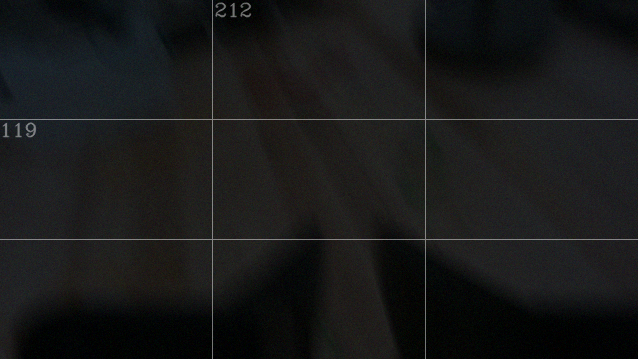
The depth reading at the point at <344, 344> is 8 in.
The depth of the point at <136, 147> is 14 in.
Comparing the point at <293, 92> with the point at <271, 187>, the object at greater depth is the point at <293, 92>.
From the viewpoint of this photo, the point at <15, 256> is 11 in away.
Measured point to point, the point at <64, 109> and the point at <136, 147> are 3 in apart.
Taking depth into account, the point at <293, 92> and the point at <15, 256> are 12 in apart.
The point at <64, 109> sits 14 in from the camera.
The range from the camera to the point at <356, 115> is 13 in.
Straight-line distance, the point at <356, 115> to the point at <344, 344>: 9 in.
